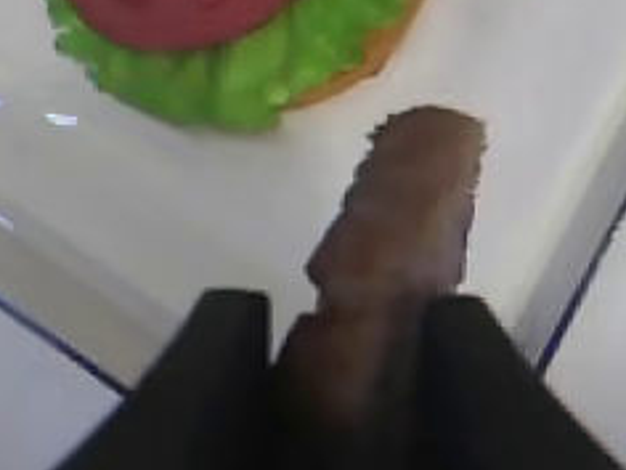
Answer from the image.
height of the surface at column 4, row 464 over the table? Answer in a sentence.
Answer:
The surface at column 4, row 464 is 0.0 cm above the table.
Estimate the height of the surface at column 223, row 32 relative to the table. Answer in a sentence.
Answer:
Relative to the table, the height of the surface at column 223, row 32 is 2.9 cm.
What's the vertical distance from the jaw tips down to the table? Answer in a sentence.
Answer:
To bring its tips level with the table, the hand must descend 19.8 cm.
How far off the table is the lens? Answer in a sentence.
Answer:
The camera is 31.5 cm above the table.
